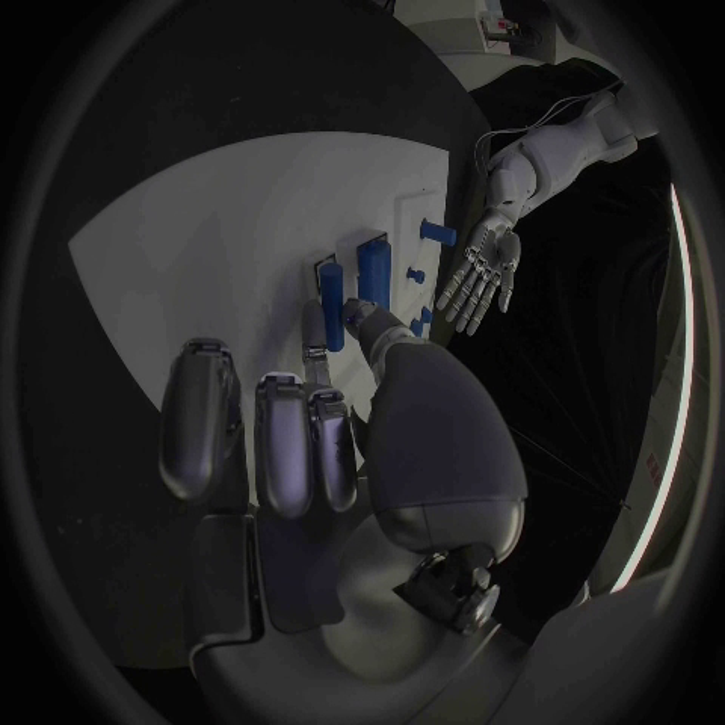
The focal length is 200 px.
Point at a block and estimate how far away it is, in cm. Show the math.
Location: (370, 262)
Opposite edges: (358, 271), (390, 271)
Apparent span = 390 - 358 = 32 px
Real span ~ 2.6 cm
Depth = focal length * real span / apparent span = 200 * 2.6 / 32 = 16.2 cm
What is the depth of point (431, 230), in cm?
22.1
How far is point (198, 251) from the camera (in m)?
0.081
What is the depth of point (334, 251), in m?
0.153
